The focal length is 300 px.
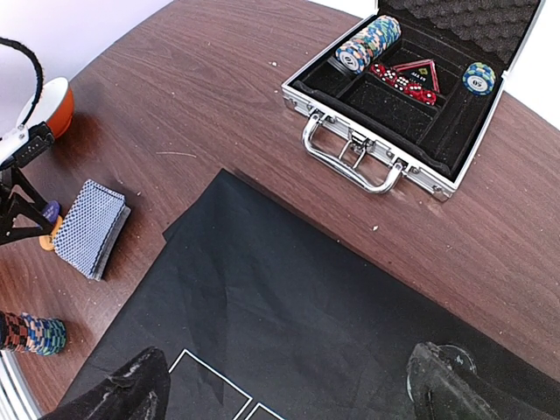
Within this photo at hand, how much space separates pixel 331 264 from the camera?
245 millimetres

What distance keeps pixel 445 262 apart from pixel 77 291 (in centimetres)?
37.9

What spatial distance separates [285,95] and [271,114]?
2.8 cm

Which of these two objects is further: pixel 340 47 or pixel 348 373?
pixel 340 47

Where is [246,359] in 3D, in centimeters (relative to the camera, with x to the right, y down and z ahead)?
(-3.1, 12.5, 22.2)

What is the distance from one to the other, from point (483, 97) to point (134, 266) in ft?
1.436

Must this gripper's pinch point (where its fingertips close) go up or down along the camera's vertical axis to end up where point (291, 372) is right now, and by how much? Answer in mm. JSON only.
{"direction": "down", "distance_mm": 78}

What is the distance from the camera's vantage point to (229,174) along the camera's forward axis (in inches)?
11.06

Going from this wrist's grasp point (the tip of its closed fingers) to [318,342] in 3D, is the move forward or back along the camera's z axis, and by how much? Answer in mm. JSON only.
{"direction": "forward", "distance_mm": 130}

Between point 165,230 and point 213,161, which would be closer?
point 165,230

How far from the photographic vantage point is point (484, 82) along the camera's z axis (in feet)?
0.909

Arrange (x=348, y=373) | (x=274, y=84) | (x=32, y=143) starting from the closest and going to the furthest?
(x=348, y=373) → (x=32, y=143) → (x=274, y=84)

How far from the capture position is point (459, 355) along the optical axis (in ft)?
0.653

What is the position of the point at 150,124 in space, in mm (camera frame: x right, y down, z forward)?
(-171, -106, 347)

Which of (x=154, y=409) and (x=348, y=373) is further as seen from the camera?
(x=348, y=373)

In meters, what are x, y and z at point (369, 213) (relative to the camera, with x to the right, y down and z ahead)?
(0.079, 0.005, 0.267)

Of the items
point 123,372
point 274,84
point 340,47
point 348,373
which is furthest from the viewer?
point 274,84

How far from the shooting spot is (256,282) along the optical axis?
0.803ft

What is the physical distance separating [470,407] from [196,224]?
0.247 meters

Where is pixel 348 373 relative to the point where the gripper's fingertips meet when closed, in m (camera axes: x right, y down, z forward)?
(0.050, 0.078, 0.118)

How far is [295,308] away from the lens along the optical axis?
0.234 metres

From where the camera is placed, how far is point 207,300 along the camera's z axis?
0.241 meters

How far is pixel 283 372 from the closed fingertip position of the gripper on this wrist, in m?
0.147

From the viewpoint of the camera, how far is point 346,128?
0.280 metres

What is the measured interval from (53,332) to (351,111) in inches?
15.09

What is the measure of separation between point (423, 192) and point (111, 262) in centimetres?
32.7

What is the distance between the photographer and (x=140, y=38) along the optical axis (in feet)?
1.487
